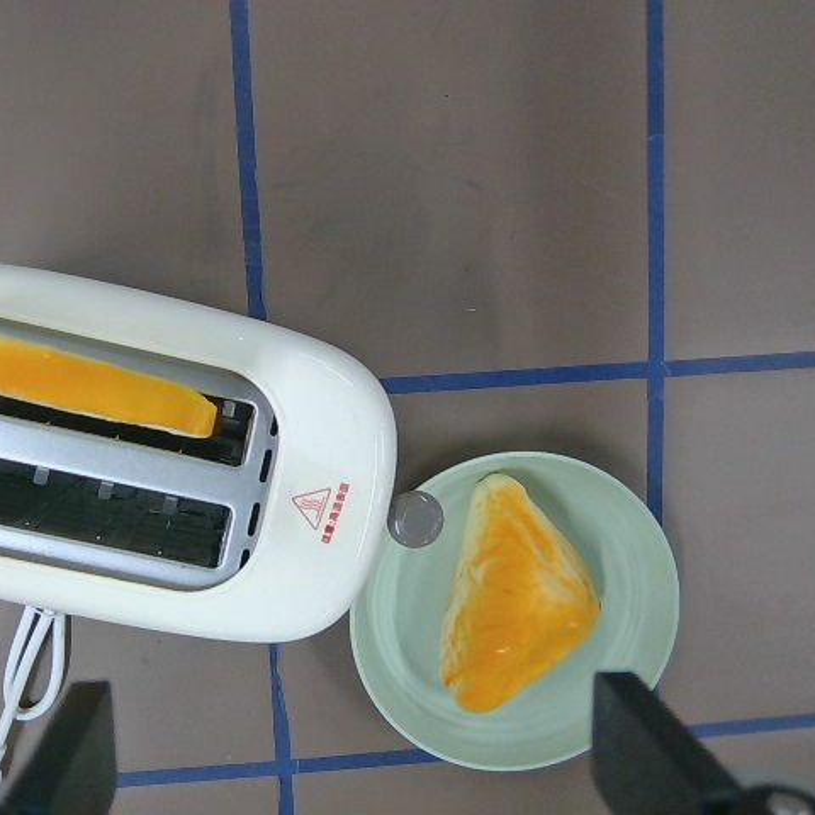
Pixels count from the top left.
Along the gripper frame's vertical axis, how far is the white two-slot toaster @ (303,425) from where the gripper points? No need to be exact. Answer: Up 4 centimetres.
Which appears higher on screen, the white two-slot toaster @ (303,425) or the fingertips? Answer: The white two-slot toaster @ (303,425).
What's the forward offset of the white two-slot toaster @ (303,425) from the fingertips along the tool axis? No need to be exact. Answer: 15 centimetres.
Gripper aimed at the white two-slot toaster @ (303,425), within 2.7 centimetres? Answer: Nope.
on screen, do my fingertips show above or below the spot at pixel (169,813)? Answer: Above.
